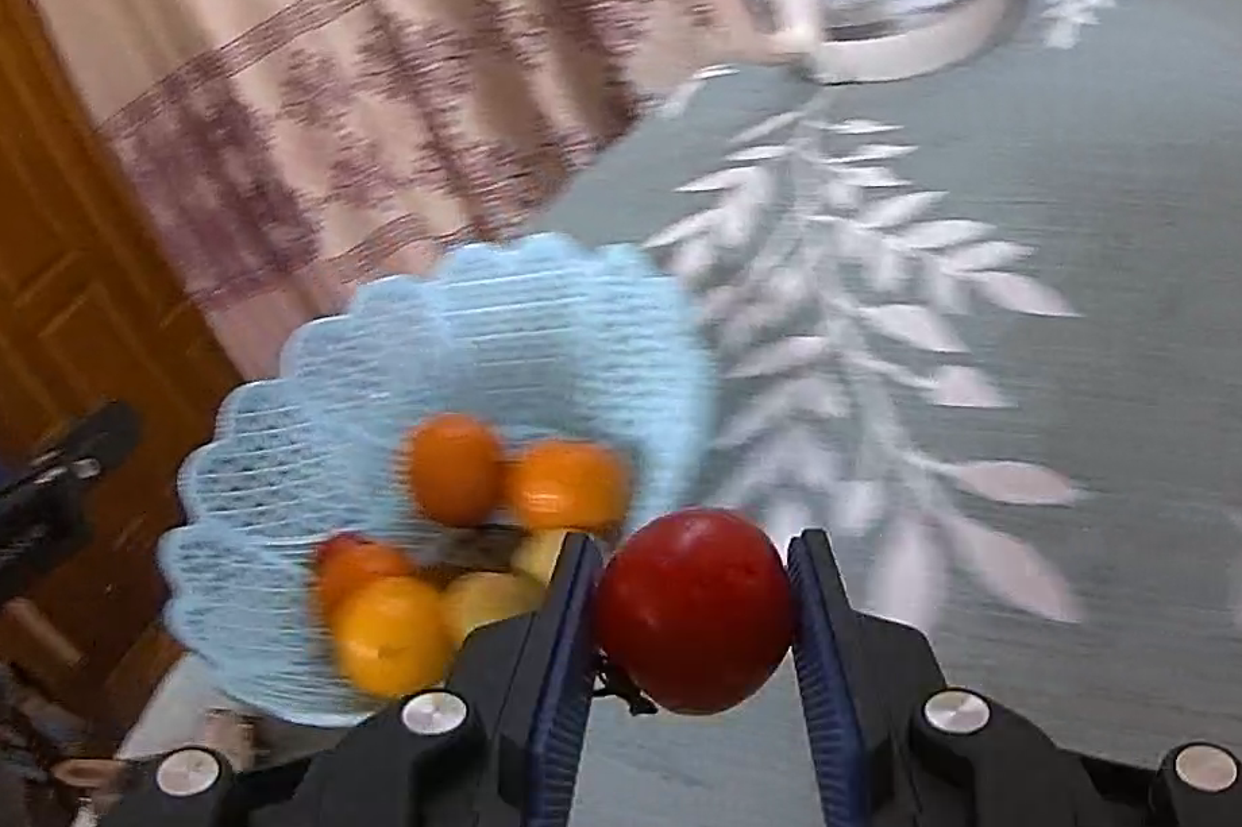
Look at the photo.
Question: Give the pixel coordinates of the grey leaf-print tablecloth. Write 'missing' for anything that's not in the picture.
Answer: (1173, 398)

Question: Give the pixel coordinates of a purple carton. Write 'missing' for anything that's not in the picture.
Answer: missing

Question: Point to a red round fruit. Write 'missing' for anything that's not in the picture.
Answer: (694, 606)

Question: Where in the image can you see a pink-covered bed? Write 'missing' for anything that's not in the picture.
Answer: missing

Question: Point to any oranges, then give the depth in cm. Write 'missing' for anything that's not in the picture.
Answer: (452, 467), 26.4 cm

